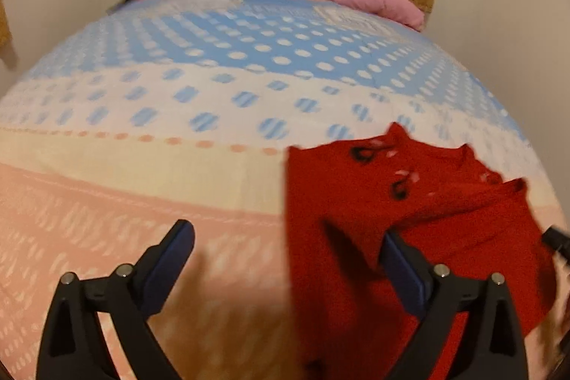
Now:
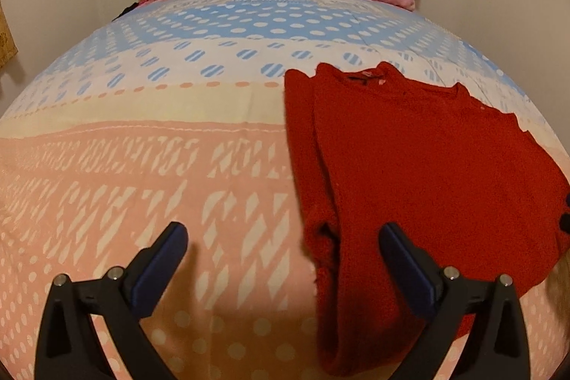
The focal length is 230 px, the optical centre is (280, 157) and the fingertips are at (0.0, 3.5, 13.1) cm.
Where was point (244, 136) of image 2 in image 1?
[239, 229]
